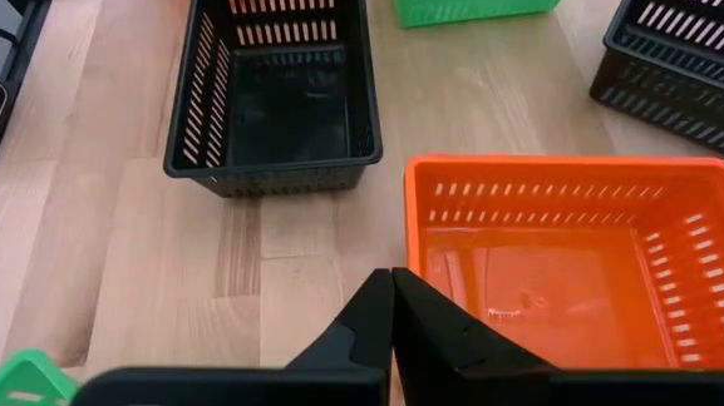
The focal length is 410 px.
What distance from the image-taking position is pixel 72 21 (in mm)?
327

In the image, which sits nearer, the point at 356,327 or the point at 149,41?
the point at 356,327

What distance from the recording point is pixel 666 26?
306 millimetres

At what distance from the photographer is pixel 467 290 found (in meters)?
0.22

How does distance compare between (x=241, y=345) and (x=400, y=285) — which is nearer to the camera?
(x=400, y=285)

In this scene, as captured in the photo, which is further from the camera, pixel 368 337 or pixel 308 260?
pixel 308 260

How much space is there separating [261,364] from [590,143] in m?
0.24

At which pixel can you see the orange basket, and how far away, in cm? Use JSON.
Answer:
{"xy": [561, 255], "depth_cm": 23.4}

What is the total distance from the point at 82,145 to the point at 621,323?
0.35m

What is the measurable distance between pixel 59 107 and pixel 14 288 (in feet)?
0.44

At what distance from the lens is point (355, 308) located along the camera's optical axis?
8.0 cm

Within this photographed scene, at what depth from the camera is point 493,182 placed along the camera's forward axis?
0.20 metres

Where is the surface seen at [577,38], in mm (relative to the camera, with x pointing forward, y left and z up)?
(316, -163, 124)

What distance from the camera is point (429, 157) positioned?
0.627 ft

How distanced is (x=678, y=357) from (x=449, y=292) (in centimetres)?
11.5

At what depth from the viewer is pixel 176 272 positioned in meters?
0.23

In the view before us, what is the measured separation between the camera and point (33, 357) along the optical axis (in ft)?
0.51

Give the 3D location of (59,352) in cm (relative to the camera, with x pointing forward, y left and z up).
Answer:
(21.0, 16.3, -8.1)
